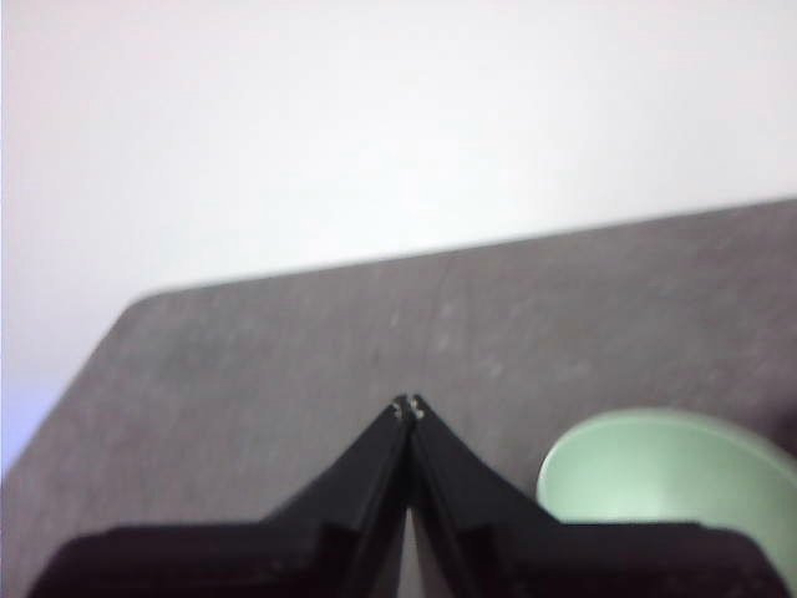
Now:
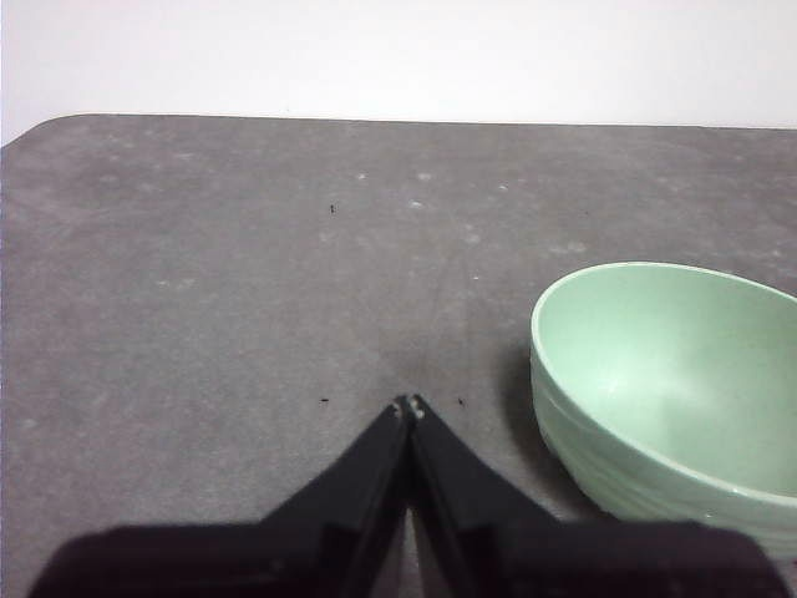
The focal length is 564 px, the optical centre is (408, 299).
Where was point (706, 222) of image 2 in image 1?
[693, 324]
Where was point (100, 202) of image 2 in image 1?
[193, 384]
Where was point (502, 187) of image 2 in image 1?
[514, 313]
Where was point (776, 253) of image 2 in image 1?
[755, 351]
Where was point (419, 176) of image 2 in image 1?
[442, 312]
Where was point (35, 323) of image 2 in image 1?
[169, 510]
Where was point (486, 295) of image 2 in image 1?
[509, 431]
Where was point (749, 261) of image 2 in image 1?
[731, 362]
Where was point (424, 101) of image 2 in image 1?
[438, 234]
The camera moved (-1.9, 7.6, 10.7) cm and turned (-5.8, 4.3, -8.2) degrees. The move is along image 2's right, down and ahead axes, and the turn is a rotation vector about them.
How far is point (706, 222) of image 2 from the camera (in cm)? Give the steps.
Match in image 1: (693, 324)
Lens distortion: small
With the camera's turn undone = (693, 324) rotated by (5.8, -4.3, 8.2) degrees = (639, 303)
Shift in y = 303 - 222 = 81 px
Pixels from centre = 303 - 299 = 4 px
Depth = (focal length · move down - pixels from centre · move ahead) / shift = (564 · 7.6 - 4 · 10.7) / 81 = (4286.4 - 42.8) / 81 = 4243.6 / 81 = 52.4 cm
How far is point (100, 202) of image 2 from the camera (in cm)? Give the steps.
Match in image 1: (193, 384)
Lens distortion: small
With the camera's turn undone = (193, 384) rotated by (5.8, -4.3, 8.2) degrees = (139, 293)
Shift in y = 293 - 202 = 91 px
Pixels from centre = 293 - 299 = -6 px
Depth = (focal length · move down - pixels from centre · move ahead) / shift = (564 · 7.6 - (-6) · 10.7) / 91 = (4286.4 - (-64.2)) / 91 = 4350.6 / 91 = 47.8 cm
